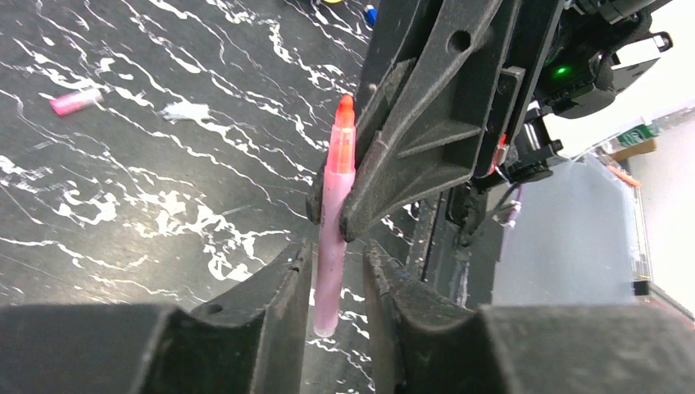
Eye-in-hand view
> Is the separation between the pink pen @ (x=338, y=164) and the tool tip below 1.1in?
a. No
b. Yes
a
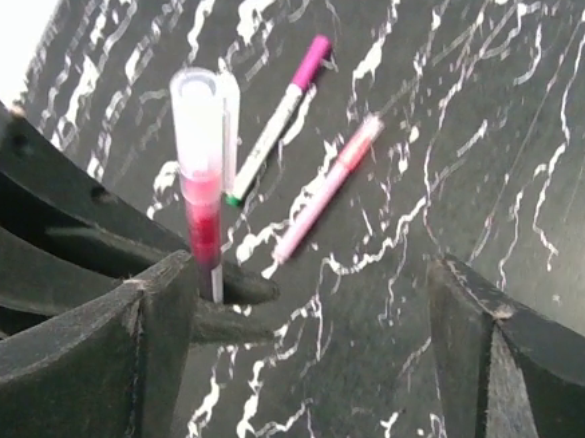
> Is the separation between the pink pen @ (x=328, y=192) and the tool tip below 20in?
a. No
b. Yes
b
